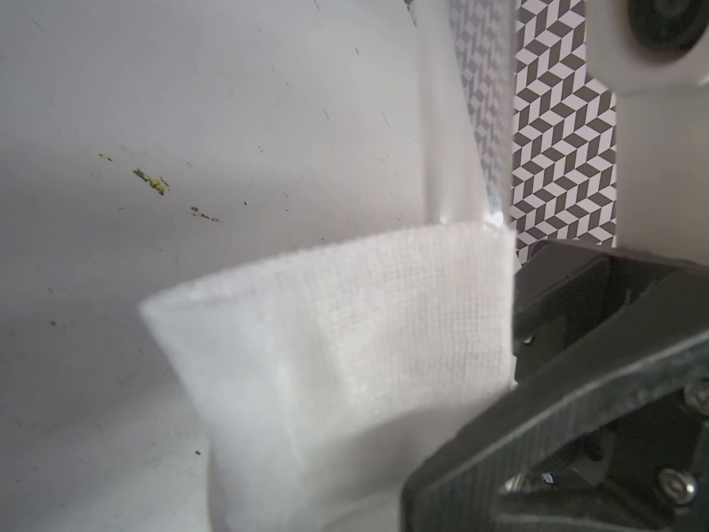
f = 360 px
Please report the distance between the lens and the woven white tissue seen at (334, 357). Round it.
The estimated depth of the woven white tissue seen at (334, 357) from the camera is 6 centimetres.
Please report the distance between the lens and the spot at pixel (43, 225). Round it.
The estimated depth of the spot at pixel (43, 225) from the camera is 19 centimetres.
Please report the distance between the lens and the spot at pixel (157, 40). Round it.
The estimated depth of the spot at pixel (157, 40) from the camera is 26 centimetres.
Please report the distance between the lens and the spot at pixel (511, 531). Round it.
The estimated depth of the spot at pixel (511, 531) from the camera is 6 centimetres.
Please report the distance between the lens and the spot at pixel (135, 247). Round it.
The estimated depth of the spot at pixel (135, 247) from the camera is 21 centimetres.
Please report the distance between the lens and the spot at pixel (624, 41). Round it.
The estimated depth of the spot at pixel (624, 41) from the camera is 7 centimetres.
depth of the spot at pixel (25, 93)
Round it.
In this image, the depth of the spot at pixel (25, 93) is roughly 21 centimetres.
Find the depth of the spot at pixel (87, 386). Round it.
The spot at pixel (87, 386) sits 17 centimetres from the camera.
